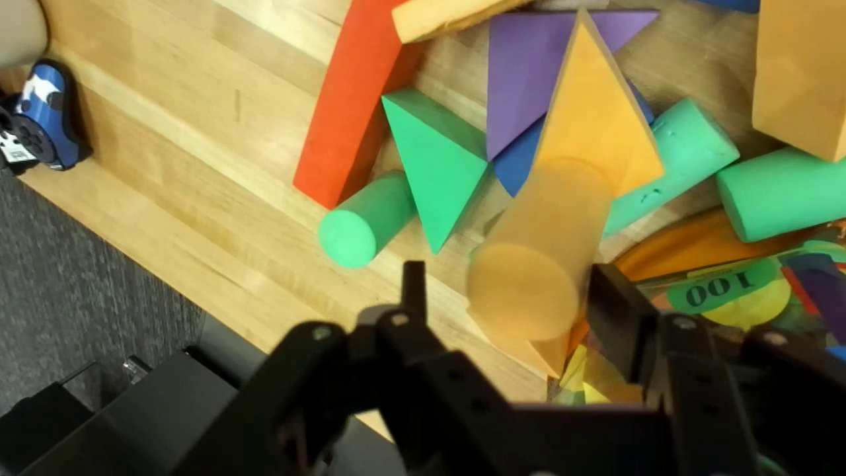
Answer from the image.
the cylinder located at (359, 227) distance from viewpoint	28cm
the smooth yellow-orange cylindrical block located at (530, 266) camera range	16cm
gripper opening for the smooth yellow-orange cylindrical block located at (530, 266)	4cm
